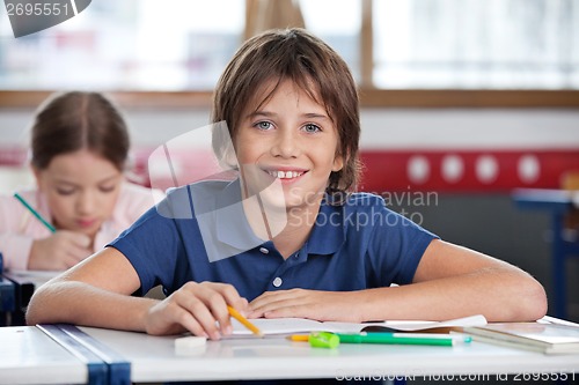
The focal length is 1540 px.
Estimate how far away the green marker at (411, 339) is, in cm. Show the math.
Edges: (338, 337), (471, 341)
Physical size across the view: about 10.7 cm
Apparent size = sqrt((471 - 338)^2 + (341 - 337)^2) = 133 px
Distance from the camera = focal length * physical size / apparent size = 1540 * 10.7 / 133 = 123.9 cm
